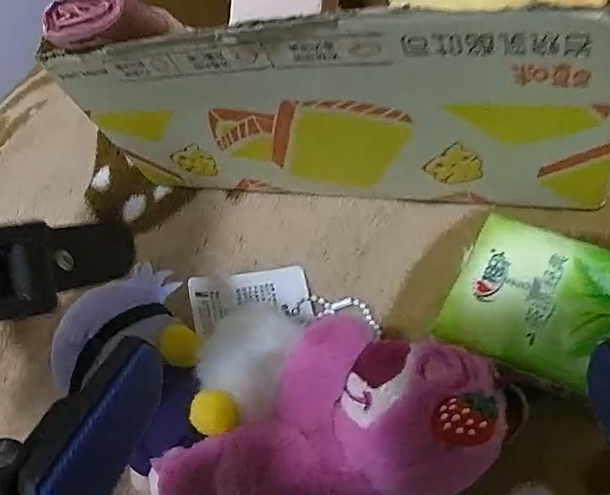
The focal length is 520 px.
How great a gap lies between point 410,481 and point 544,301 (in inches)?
2.93

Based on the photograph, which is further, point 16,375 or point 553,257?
point 16,375

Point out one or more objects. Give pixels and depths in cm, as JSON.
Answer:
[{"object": "cardboard box", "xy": [361, 132], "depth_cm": 19.4}, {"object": "green tissue pack", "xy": [547, 309], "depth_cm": 15.8}, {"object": "pink roll", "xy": [87, 18], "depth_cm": 17.3}, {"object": "pink plush bear", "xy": [344, 436], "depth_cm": 14.2}]

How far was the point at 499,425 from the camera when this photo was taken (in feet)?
0.433

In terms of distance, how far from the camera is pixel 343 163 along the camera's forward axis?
0.712ft

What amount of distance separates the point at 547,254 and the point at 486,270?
0.023m

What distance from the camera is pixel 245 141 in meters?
0.223

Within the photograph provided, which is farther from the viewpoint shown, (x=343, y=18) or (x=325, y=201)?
(x=325, y=201)

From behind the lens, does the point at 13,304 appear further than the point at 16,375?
No

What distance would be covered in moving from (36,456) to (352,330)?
10.3 centimetres

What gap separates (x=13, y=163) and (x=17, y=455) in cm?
35.9

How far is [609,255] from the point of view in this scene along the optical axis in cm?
15.8

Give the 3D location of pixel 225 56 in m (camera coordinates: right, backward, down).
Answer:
(-0.029, -0.171, -0.066)

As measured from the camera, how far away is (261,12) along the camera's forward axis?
0.826ft

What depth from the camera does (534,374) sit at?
0.504 ft

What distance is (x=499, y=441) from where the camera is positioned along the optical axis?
5.18 inches

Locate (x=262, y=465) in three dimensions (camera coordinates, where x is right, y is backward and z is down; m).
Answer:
(-0.013, -0.140, 0.063)

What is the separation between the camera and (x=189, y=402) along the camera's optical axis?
0.180 metres
